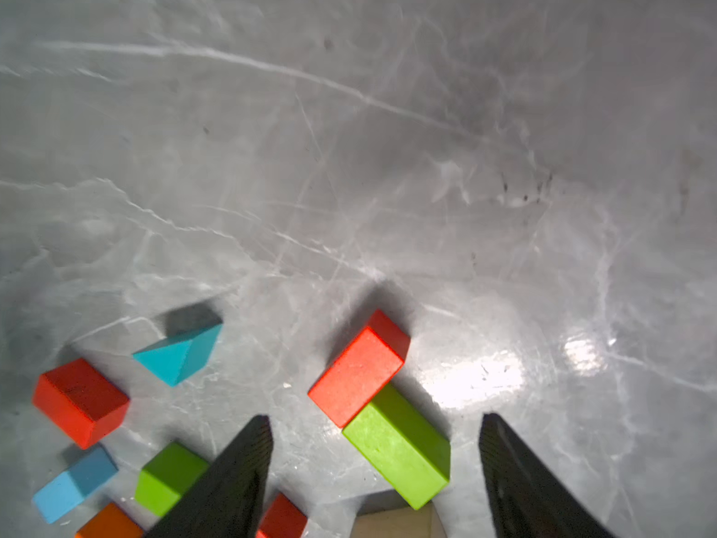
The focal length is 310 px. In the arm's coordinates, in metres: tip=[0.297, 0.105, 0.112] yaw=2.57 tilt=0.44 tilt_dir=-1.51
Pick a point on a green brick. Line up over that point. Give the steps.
Green brick: at (397, 445)
Where the gripper would land: (408, 323)
Offset right in the image ≈ -0.001 m
Offset up in the image ≈ -0.063 m
Image right, in the arm's axes = (cos(yaw), sin(yaw)) = (cos(2.57), sin(2.57)) = (-0.841, 0.541)
Image up, in the arm's axes = (-sin(yaw), cos(yaw)) = (-0.541, -0.841)
Move = offset right * image right + offset up * image up = -0.001 * (-0.841, 0.541) + (-0.063) * (-0.541, -0.841) = (0.035, 0.052) m
Goal = tip + move = (0.297, 0.105) + (0.035, 0.052) = (0.332, 0.157) m
Distance to move = sqrt(0.035^2 + 0.052^2) = 0.063 m
Lined up before moving (within 0.02 m)? 0.063 >= 0.02, so no
